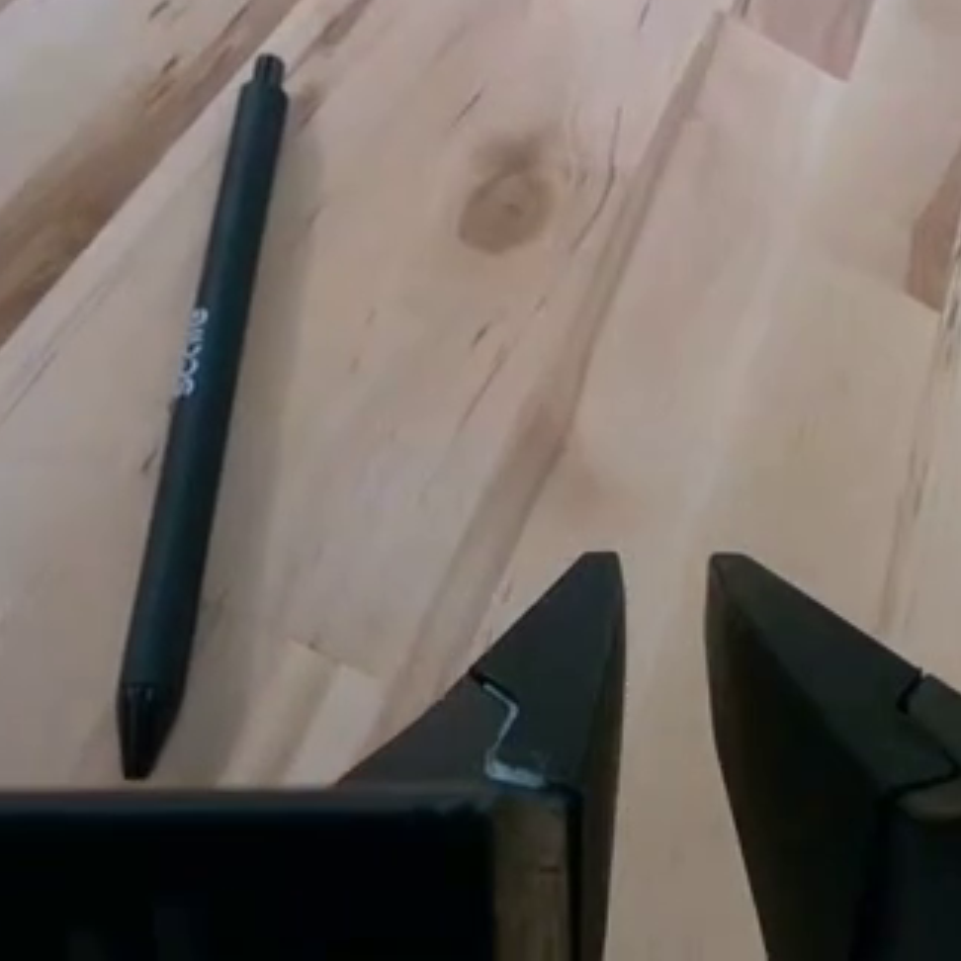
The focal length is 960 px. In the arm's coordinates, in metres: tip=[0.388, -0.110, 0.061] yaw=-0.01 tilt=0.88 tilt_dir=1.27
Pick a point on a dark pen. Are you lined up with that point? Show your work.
Dark pen: pixel (155, 668)
Going straight down, the gripper lands at: (512, 724)
Offset right in the image ~ -0.060 m
Offset up in the image ~ 0.003 m
Image right, in the arm's axes = (cos(yaw), sin(yaw)) = (cos(-0.01), sin(-0.01)) = (1.000, -0.010)
Image up, in the arm's axes = (-sin(yaw), cos(yaw)) = (0.010, 1.000)
Move = offset right * image right + offset up * image up = -0.060 * (1.000, -0.010) + 0.003 * (0.010, 1.000) = (-0.060, 0.004) m
Goal = tip + move = (0.388, -0.110) + (-0.060, 0.004) = (0.328, -0.106) m
Length of the move = sqrt((-0.060)**2 + 0.004**2) = 0.060 m
Lined up (within 0.02 m)? 0.060 >= 0.02, so no
